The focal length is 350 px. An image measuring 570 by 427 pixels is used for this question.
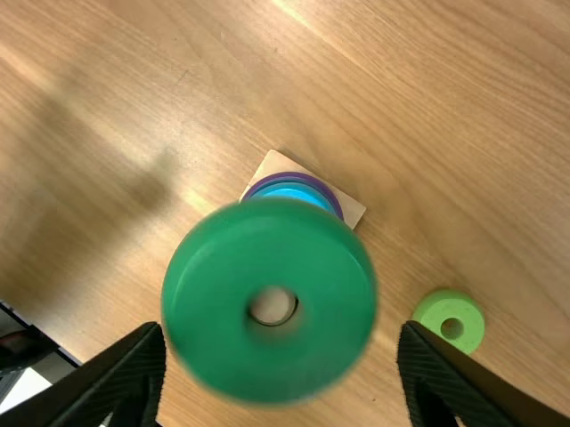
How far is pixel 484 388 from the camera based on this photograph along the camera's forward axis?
0.06 meters

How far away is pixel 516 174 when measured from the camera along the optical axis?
26.4cm

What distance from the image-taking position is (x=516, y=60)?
0.26m

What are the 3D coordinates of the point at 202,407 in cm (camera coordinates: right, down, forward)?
(-6.7, 16.9, 29.9)

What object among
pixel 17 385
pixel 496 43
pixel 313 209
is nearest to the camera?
pixel 313 209

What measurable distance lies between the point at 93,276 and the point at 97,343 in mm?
61

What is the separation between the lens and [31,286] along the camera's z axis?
11.77 inches

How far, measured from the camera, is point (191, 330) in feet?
0.29

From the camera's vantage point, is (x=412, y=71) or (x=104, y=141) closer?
(x=412, y=71)

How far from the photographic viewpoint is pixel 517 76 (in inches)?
10.12

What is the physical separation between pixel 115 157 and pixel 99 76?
6.6cm

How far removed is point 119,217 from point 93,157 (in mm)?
55

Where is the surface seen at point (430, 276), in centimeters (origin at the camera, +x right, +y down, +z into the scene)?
(12.1, 4.9, 27.6)

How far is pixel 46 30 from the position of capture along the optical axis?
27.8cm

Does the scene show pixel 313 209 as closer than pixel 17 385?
Yes

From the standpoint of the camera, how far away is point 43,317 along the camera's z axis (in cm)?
30.1

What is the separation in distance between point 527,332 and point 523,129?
0.16m
